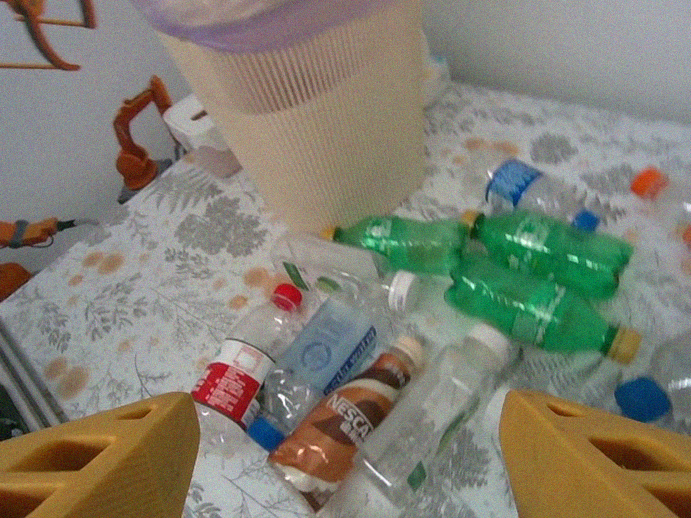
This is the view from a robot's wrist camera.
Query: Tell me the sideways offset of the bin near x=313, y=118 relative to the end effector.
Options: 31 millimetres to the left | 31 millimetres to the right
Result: 31 millimetres to the left
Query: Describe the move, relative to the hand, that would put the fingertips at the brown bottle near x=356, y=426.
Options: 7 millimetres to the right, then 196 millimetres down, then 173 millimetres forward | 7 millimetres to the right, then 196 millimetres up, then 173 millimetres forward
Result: 7 millimetres to the right, then 196 millimetres down, then 173 millimetres forward
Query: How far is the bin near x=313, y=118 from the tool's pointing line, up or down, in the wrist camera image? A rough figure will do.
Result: 14 millimetres up
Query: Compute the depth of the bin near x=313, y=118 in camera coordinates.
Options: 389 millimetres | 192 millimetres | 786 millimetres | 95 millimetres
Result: 389 millimetres
